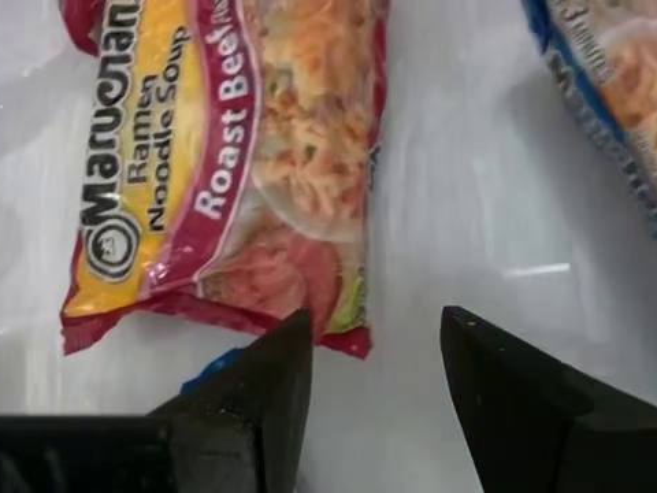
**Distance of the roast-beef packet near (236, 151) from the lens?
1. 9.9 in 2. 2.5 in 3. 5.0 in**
3

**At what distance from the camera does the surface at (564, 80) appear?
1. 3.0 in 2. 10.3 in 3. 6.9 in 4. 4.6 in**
4

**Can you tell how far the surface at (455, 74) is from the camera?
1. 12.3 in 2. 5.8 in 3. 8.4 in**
2

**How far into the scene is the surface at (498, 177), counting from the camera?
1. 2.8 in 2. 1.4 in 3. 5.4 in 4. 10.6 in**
3

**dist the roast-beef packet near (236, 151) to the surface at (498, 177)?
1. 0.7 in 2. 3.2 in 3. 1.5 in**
2

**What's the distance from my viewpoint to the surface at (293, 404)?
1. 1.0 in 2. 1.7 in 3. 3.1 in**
3

